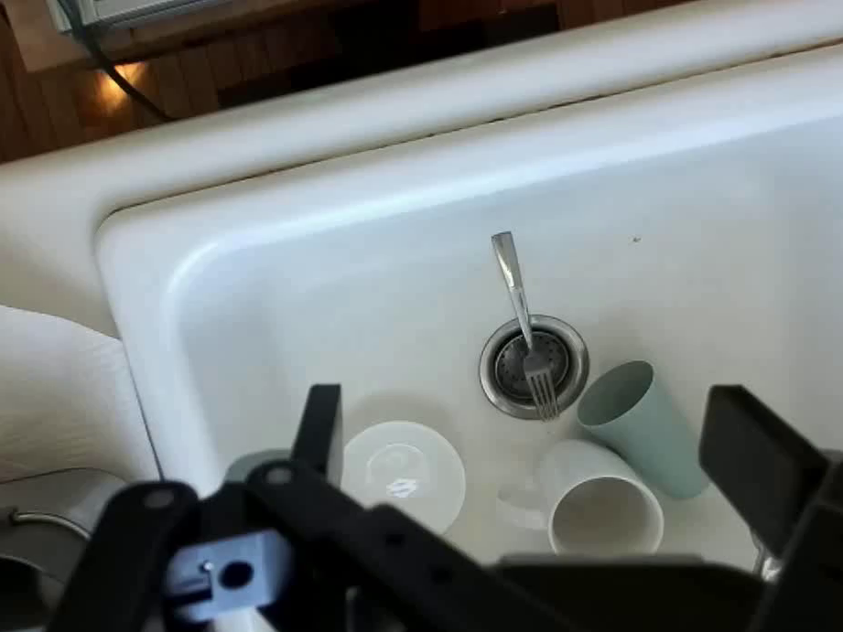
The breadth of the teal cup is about 71 mm.
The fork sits 705 mm from the camera.
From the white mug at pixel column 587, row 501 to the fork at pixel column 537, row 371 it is 139 mm.
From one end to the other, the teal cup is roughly 148 mm.
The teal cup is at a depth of 633 mm.
